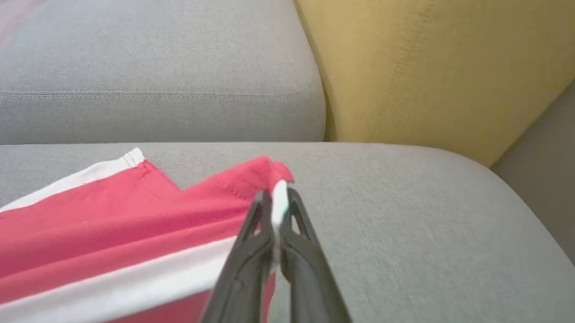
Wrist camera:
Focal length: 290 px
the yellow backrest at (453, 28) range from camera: 13.3 inches.
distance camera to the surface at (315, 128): 19.9 inches.
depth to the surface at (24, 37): 17.5 inches.
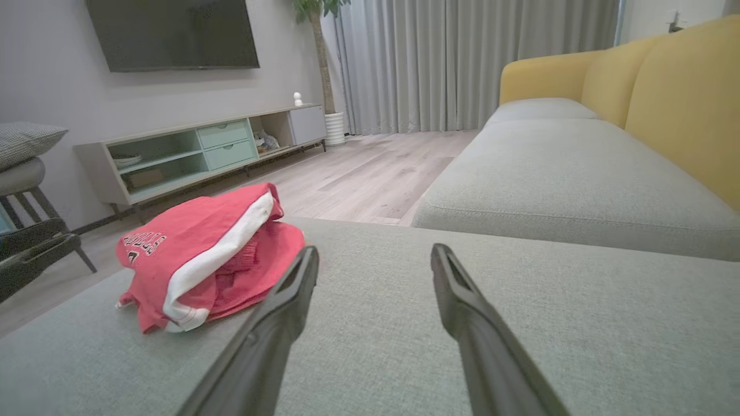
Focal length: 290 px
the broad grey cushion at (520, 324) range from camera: 8.8 inches.
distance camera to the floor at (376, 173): 81.8 inches.
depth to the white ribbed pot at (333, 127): 125.9 inches.
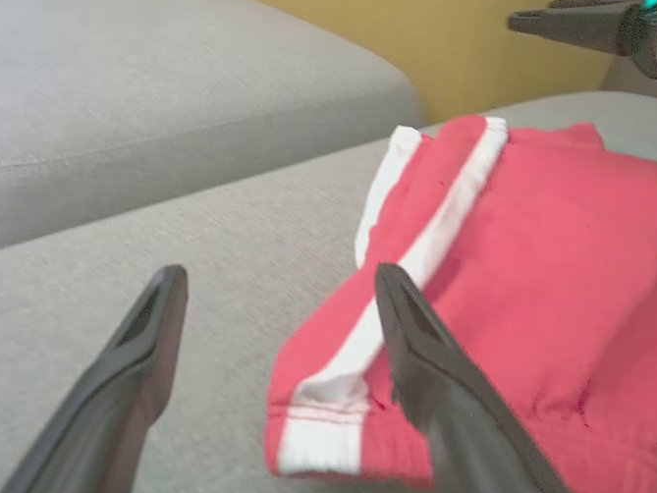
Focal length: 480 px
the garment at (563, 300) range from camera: 6.8 inches.
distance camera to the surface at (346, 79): 22.3 inches.
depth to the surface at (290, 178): 12.3 inches.
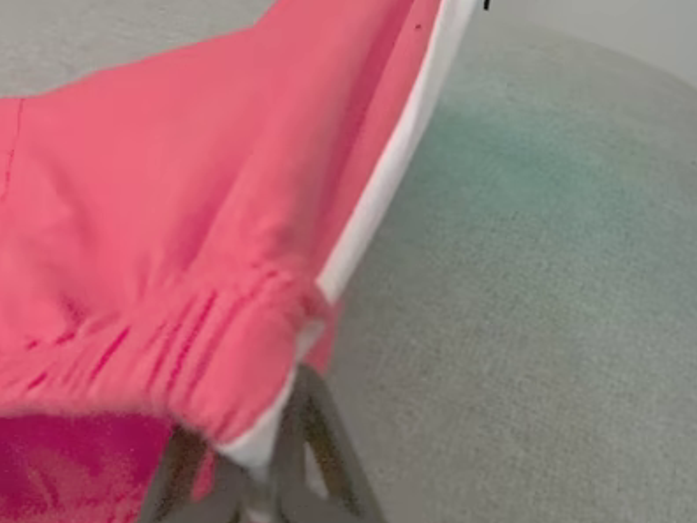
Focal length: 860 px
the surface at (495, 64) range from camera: 18.3 inches.
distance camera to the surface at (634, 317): 12.8 inches.
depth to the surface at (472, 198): 13.9 inches.
